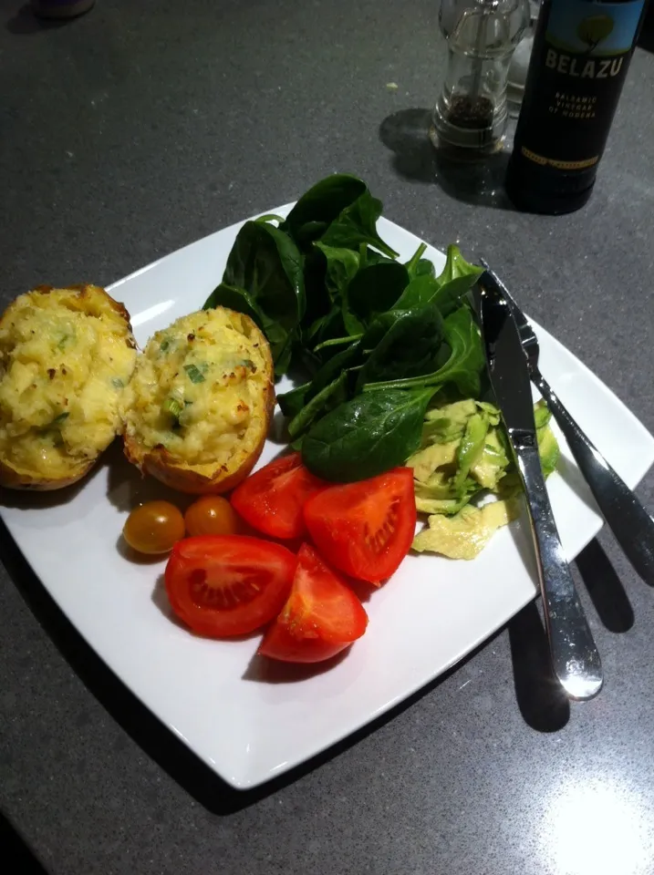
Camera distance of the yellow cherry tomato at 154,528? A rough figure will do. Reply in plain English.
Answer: The yellow cherry tomato at 154,528 appears at a camera distance of 46 cm.
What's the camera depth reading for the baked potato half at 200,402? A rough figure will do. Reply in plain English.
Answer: The image puts the baked potato half at 200,402 at a depth of 47 cm.
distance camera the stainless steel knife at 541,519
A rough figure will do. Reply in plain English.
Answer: Looking through the camera, the stainless steel knife at 541,519 is about 46 cm away.
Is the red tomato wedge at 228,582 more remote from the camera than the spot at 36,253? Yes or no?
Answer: no
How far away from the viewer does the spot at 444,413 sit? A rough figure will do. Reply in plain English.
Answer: The distance between the camera and the spot at 444,413 comes out to 50 cm.
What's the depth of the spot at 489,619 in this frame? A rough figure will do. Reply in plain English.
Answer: Looking through the camera, the spot at 489,619 is about 45 cm away.
